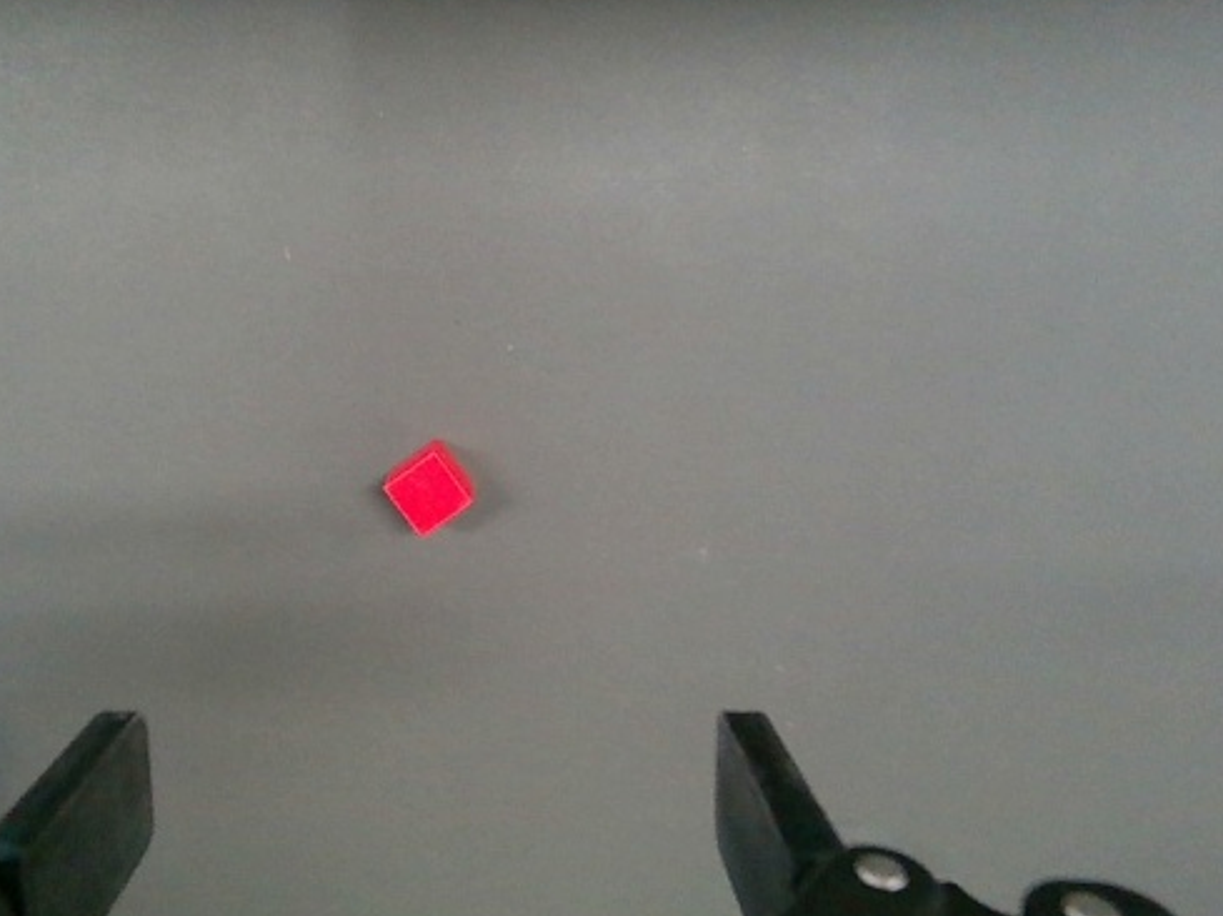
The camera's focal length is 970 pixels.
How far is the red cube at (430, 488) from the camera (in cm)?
54.3
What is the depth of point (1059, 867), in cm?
59.1
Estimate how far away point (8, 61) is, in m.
0.526
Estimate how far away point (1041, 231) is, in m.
0.537
